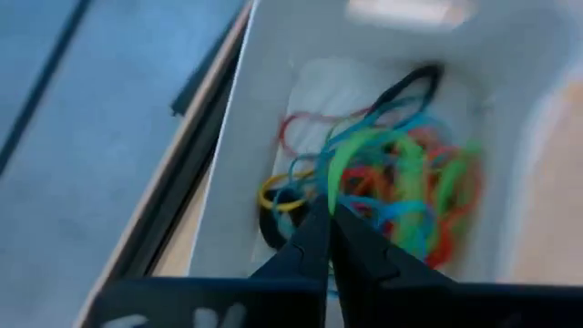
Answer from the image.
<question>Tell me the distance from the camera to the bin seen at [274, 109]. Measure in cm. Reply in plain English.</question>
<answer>Somewhere near 18.3cm.</answer>
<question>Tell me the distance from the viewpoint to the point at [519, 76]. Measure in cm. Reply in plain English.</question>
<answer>I'd say 14.5cm.</answer>
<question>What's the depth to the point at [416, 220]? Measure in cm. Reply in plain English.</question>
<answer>Estimated at 16.1cm.</answer>
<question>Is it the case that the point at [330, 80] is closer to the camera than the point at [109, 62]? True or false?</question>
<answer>True.</answer>
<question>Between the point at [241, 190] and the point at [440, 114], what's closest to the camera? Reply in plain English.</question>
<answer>Looks like the point at [241, 190].</answer>
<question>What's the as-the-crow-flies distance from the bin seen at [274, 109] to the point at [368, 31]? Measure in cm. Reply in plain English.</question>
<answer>Approximately 7.0cm.</answer>
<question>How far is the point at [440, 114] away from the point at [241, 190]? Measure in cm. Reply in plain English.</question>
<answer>13.4cm</answer>
